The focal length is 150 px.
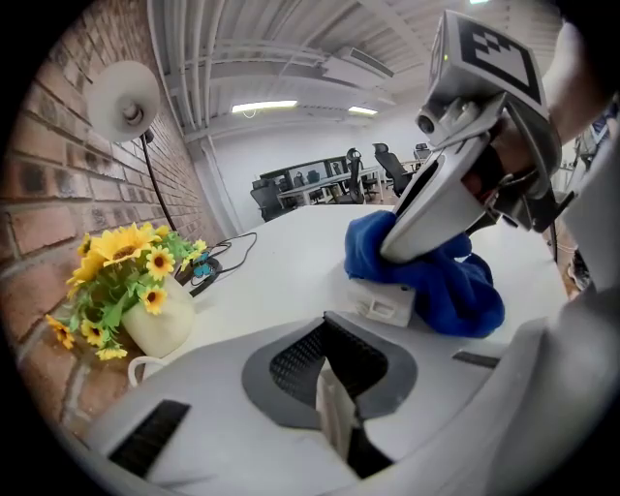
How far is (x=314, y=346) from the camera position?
0.085 meters

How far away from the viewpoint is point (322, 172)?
416.0 centimetres

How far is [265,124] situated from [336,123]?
8.122ft

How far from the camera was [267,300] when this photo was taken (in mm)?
175

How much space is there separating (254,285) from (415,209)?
229 millimetres

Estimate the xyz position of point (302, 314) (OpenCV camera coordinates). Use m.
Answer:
(-0.021, 0.076, 0.144)

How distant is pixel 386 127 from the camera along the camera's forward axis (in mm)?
3808

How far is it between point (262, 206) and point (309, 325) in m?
2.852

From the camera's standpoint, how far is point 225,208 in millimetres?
2891

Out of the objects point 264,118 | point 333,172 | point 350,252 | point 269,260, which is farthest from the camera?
point 333,172

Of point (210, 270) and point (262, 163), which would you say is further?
point (262, 163)

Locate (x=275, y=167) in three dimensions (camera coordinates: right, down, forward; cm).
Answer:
(-120.8, -194.7, 343.3)

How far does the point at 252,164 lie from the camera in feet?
10.129

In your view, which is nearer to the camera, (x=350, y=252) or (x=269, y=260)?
(x=350, y=252)

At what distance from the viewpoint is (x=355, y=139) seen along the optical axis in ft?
15.138

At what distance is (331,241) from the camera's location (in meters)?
0.280

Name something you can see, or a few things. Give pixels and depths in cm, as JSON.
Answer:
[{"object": "cloth", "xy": [445, 290], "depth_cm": 8.1}]

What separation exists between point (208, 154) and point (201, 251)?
11.868 feet
